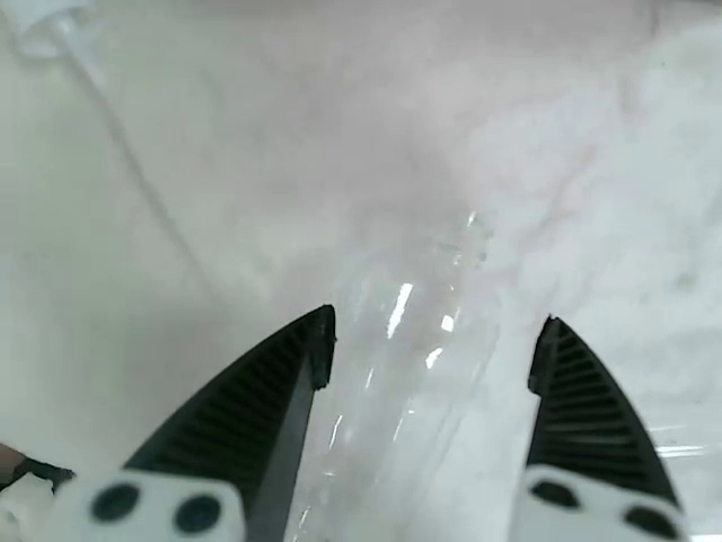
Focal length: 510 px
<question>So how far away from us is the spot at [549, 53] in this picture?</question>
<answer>5.5 inches</answer>
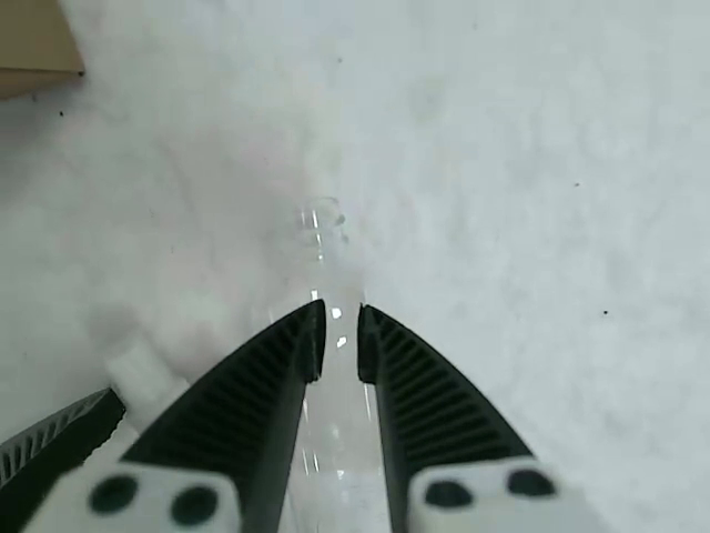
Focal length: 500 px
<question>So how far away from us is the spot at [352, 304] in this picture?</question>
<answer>6.5 inches</answer>
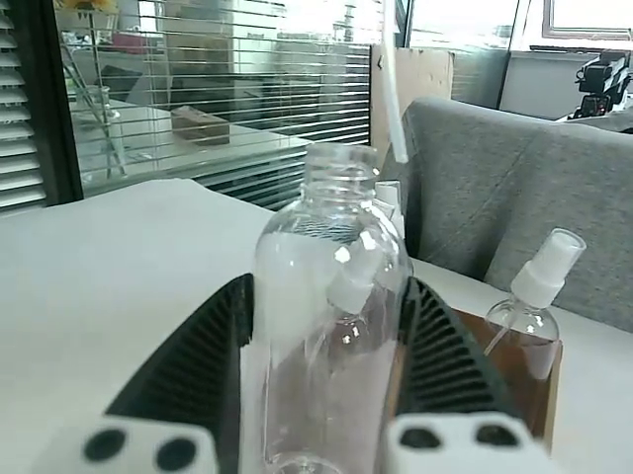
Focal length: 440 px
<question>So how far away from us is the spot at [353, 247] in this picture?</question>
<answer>4.5 inches</answer>
